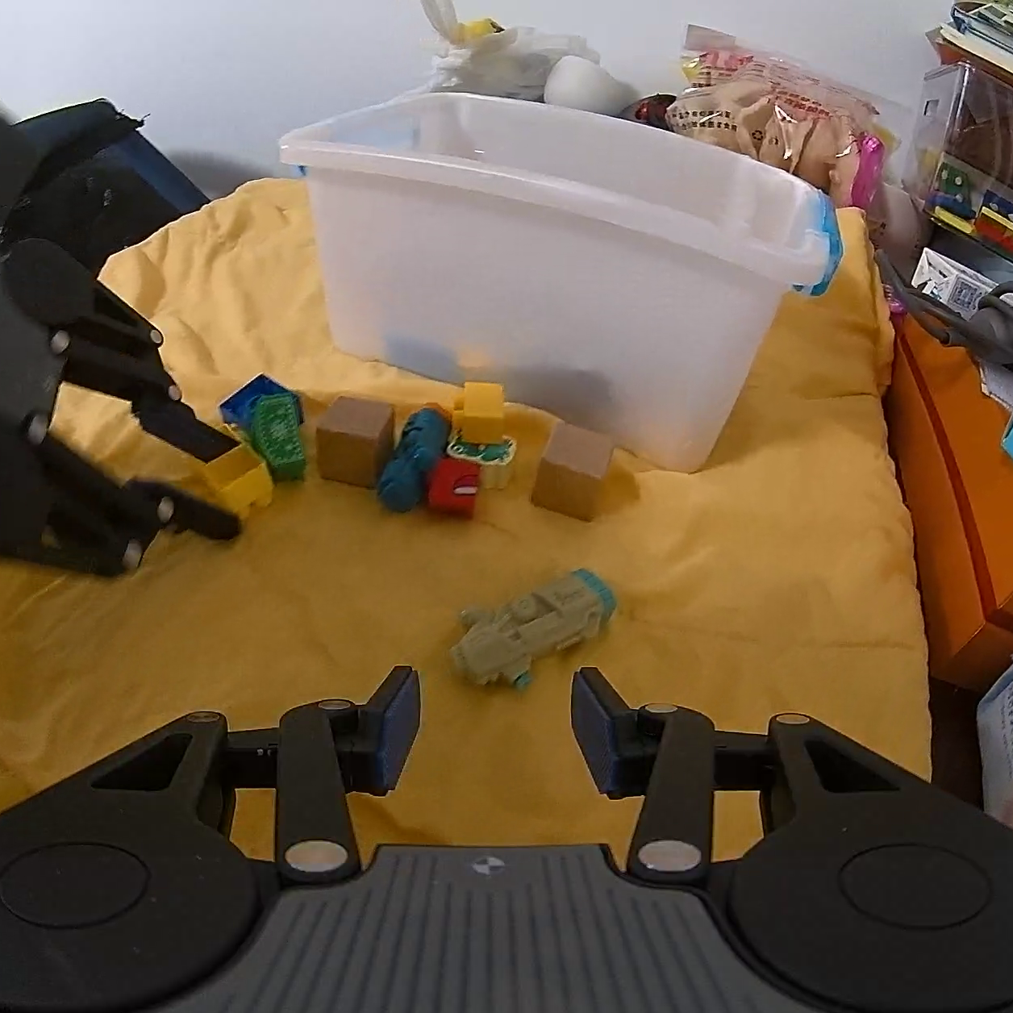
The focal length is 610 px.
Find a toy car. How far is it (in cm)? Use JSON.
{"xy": [533, 628], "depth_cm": 20.9}
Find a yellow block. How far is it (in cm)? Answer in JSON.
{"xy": [239, 479], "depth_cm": 24.4}
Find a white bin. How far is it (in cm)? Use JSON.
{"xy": [561, 265], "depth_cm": 24.3}
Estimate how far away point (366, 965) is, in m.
0.042
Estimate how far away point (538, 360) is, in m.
0.290
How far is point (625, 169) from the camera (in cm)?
33.1
